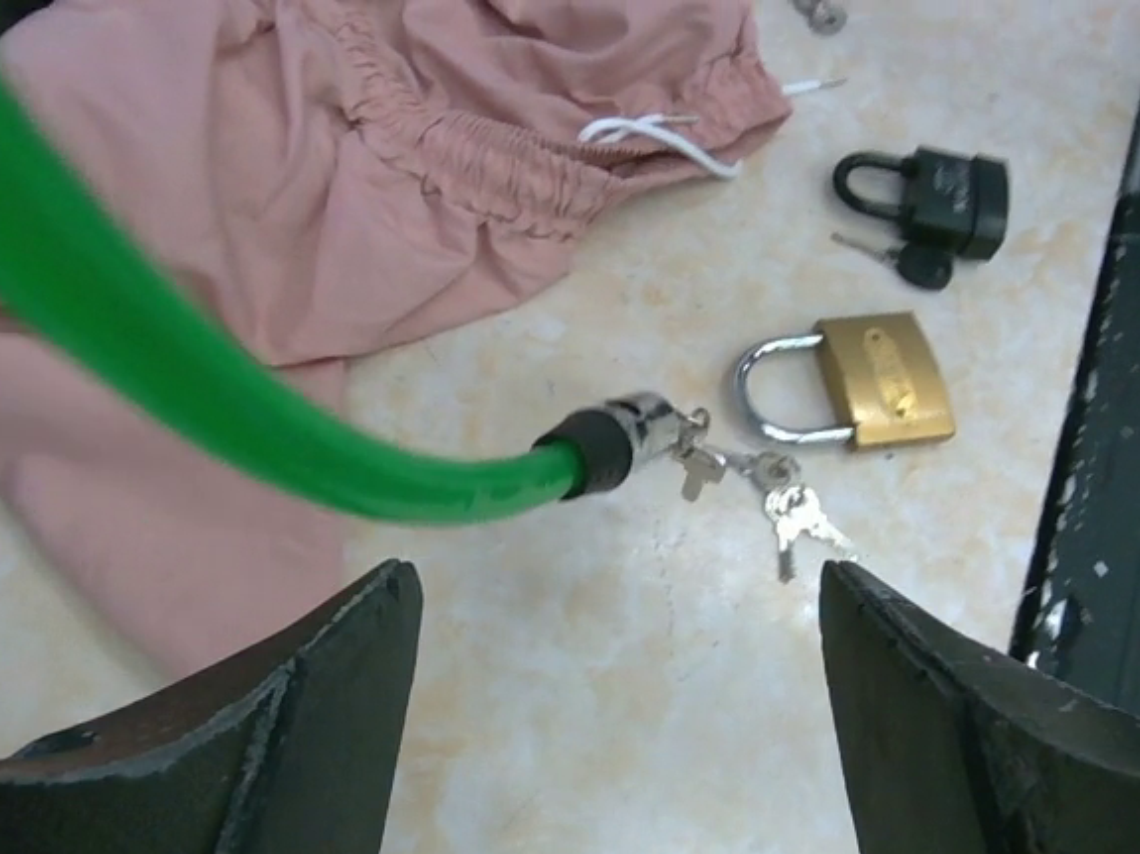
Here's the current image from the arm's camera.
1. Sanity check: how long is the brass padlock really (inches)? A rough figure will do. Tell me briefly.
Best guess, 4 inches.
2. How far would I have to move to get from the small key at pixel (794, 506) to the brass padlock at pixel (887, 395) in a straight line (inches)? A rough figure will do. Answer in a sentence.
They're about 3 inches apart.
